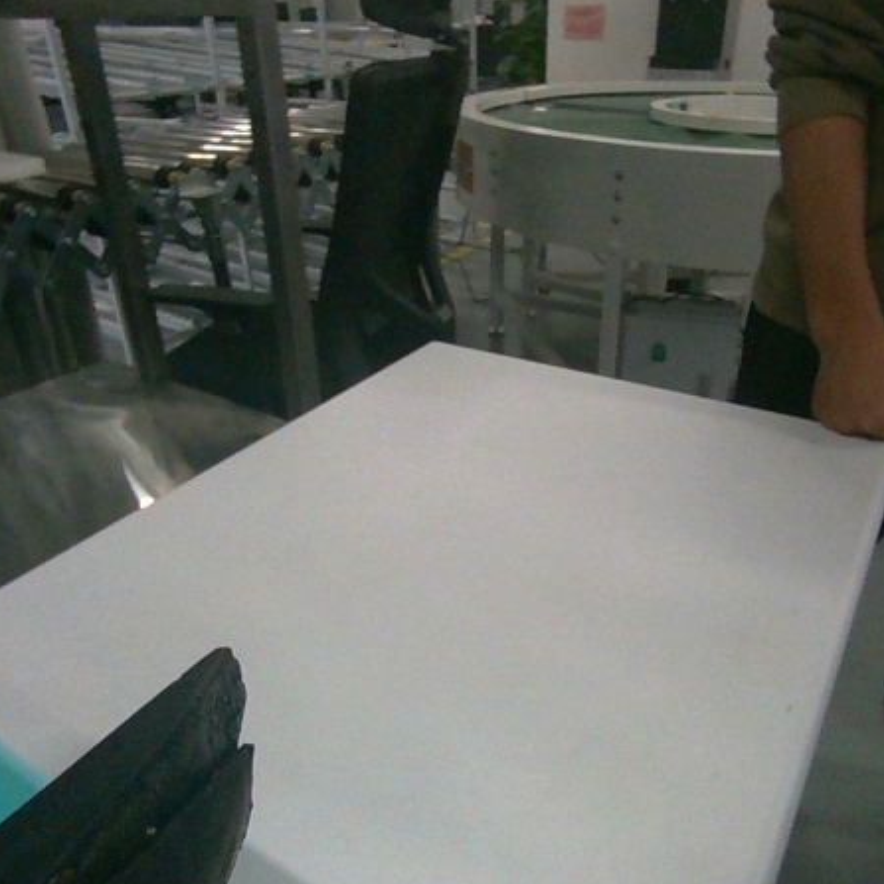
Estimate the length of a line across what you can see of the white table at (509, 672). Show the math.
Actual span ≈ 51.0 cm
Opposite edges: (33, 571), (814, 737)
Span in the image = sqrt((814 - 33)^2 + (737 - 571)^2) = 798 px
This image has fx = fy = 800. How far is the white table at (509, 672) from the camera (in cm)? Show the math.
Distance from the camera = focal length * actual span / span in the image = 800 * 51.0 / 798 = 51.1 cm
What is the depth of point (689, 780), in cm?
40.8
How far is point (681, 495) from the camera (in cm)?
63.9
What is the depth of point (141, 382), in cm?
144.4
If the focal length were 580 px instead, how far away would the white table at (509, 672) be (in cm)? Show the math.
Distance from the camera = focal length * actual span / span in the image = 580 * 51.0 / 798 = 37.1 cm
